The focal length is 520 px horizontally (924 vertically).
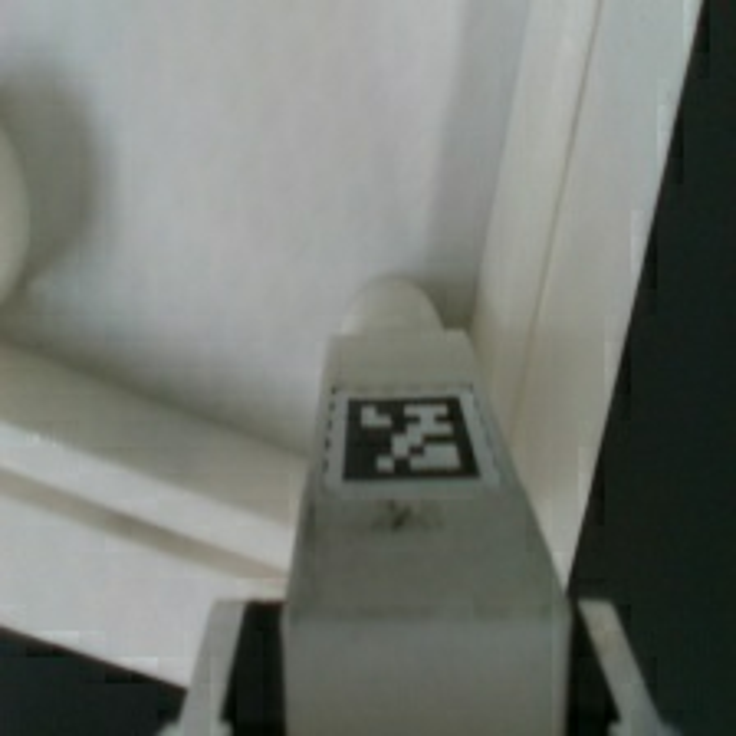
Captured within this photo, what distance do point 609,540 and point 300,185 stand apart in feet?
0.356

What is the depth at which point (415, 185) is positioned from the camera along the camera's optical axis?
13.4cm

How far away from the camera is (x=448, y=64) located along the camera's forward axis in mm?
129

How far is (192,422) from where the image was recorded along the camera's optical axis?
0.138m

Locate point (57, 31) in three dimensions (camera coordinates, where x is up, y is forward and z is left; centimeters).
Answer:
(4.4, 12.4, 7.5)

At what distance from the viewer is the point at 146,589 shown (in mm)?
122

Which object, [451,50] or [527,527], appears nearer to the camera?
[527,527]

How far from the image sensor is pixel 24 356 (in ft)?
0.440

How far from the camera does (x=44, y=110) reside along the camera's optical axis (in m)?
0.127

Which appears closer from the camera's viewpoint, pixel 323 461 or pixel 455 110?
pixel 323 461

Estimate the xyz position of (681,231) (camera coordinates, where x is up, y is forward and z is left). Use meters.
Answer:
(0.020, 0.142, -0.084)

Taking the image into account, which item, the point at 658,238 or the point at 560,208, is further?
the point at 658,238

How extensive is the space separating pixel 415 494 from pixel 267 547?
0.059 m

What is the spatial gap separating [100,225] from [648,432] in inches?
6.06

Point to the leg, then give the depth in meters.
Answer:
[412,494], 0.072 meters

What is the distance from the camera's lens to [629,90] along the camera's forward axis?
108 millimetres

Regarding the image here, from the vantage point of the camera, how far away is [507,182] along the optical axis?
0.126 metres

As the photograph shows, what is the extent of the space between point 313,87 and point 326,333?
0.036 metres
